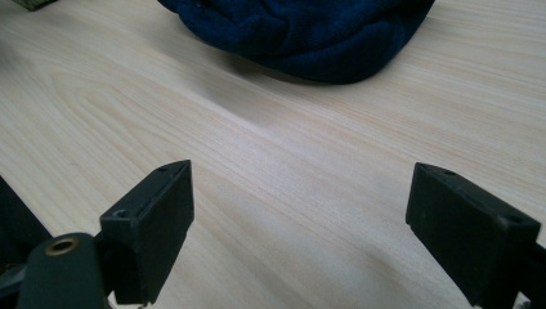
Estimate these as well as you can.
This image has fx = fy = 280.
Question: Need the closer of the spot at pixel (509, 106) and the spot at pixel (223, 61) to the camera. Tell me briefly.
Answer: the spot at pixel (509, 106)

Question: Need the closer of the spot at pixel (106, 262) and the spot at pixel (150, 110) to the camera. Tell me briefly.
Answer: the spot at pixel (106, 262)

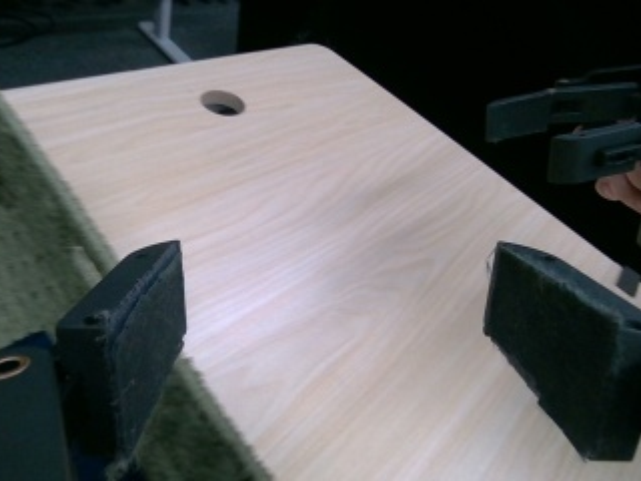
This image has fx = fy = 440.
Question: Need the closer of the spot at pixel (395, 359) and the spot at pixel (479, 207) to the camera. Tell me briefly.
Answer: the spot at pixel (395, 359)

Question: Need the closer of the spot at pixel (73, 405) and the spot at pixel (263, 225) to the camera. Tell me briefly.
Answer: the spot at pixel (73, 405)

